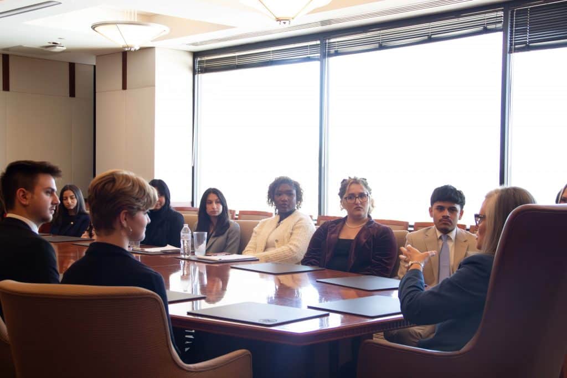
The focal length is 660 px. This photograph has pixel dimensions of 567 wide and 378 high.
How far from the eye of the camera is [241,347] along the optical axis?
9.33ft

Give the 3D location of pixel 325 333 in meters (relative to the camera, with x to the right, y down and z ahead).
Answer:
(0.14, 0.47, 2.18)

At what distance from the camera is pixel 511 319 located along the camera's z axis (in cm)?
214

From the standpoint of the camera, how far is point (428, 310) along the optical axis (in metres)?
2.32

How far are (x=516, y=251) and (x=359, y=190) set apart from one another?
6.94ft

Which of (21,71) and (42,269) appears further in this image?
(21,71)

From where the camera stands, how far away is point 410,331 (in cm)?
307

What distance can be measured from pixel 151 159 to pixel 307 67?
7.87ft

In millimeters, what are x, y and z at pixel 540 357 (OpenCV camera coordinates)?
(841, 552, 2170)

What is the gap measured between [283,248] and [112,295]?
2884 millimetres

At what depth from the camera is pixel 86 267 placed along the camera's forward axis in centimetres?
207

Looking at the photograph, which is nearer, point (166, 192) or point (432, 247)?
point (432, 247)

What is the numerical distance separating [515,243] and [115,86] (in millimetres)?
7850

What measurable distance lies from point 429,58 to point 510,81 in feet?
3.11

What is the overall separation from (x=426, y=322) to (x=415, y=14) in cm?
475

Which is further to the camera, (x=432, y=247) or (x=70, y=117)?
(x=70, y=117)

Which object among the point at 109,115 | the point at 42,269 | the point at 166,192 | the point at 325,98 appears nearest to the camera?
the point at 42,269

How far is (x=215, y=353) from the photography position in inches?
117

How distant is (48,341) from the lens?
1856mm

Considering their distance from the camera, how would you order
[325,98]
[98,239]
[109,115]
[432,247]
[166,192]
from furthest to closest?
[109,115]
[325,98]
[166,192]
[432,247]
[98,239]

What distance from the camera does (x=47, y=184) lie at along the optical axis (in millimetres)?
3008

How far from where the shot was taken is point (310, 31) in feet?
24.2

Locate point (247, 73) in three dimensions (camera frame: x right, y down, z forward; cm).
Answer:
(-45, -147, 845)
